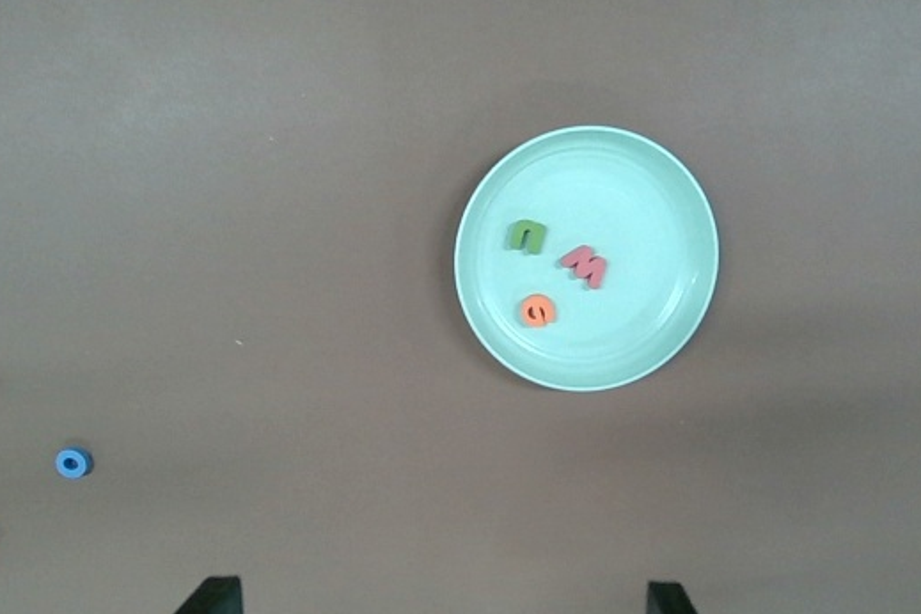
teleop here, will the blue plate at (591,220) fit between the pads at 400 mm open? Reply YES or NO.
YES
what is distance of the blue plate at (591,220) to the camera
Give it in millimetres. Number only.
525
